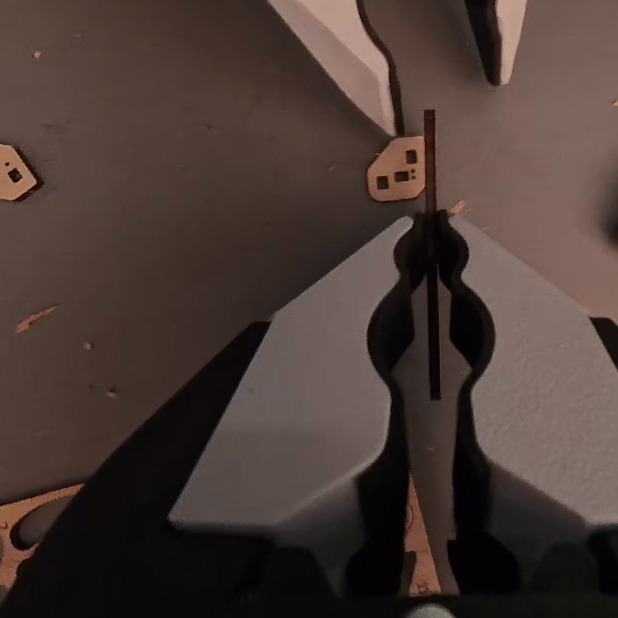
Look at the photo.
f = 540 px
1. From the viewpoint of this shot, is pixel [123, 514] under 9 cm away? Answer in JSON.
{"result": true}
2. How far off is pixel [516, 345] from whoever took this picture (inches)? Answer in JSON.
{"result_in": 3.3}
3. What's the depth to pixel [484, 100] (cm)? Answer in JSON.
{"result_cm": 15.6}
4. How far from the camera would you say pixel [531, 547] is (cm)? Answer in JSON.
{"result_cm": 6.8}
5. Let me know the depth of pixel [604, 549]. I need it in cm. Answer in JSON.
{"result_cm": 5.8}
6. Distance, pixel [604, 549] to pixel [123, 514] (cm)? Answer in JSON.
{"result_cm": 5.7}
